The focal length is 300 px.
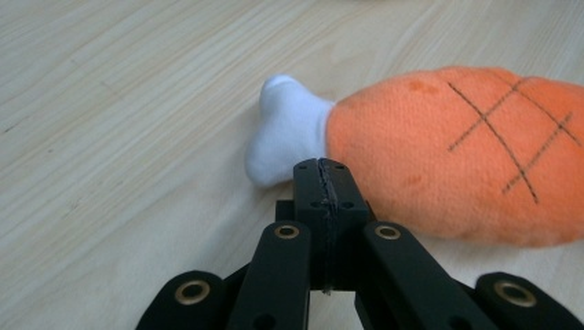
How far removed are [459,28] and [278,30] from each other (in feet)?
0.391

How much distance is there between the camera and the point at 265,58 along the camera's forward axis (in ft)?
0.578

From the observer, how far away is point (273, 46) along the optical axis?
7.12 inches

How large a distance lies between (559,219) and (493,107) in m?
0.045

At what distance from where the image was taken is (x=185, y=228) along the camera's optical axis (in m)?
0.132

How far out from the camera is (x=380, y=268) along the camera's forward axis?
0.203 ft

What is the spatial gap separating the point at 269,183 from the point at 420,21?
15.5 cm

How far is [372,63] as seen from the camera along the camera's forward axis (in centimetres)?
17.8

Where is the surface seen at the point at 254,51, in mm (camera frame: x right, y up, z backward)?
(-23, 68, -178)

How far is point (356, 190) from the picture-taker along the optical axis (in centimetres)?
8.4

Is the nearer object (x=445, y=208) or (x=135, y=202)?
(x=445, y=208)

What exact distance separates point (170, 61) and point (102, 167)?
2.80 inches

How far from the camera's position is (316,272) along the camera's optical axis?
80 millimetres

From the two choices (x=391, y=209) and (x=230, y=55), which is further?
(x=230, y=55)

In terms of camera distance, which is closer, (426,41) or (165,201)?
(165,201)

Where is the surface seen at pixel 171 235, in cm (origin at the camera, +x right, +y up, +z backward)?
(-5.3, -3.1, -13.0)

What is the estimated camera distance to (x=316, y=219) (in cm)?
7.7

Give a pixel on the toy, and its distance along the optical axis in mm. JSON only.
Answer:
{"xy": [467, 158], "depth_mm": 105}
